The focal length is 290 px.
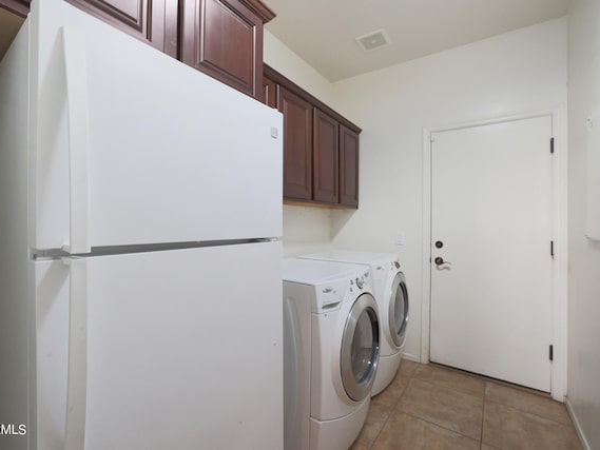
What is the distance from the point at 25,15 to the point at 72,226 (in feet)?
2.23

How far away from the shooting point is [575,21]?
1.98 metres

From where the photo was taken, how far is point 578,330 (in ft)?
6.26

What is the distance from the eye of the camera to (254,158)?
955mm

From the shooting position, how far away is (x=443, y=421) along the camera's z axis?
192 centimetres

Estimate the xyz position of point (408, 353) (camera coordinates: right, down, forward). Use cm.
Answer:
(101, 121, 277)

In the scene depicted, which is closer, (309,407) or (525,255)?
(309,407)

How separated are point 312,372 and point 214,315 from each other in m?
0.79

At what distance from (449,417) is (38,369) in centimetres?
228

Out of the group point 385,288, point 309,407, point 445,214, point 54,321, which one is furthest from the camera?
point 445,214

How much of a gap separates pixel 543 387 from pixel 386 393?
1.17 m

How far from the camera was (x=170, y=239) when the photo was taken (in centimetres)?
71

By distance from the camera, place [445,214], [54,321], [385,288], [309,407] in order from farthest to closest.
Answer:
[445,214] > [385,288] > [309,407] > [54,321]

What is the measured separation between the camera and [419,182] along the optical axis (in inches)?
108

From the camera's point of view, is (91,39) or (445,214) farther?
(445,214)

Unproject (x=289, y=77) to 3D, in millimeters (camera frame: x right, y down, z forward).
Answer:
(-100, -1328, 2599)

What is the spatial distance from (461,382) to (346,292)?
63.9 inches

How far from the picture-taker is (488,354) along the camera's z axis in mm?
2442

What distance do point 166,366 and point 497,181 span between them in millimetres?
2684

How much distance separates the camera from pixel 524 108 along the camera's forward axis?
91.8 inches

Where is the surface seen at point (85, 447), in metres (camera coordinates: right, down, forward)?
(-0.42, 0.43, 0.55)

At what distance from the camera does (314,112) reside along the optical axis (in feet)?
7.39

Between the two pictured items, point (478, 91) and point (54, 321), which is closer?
point (54, 321)
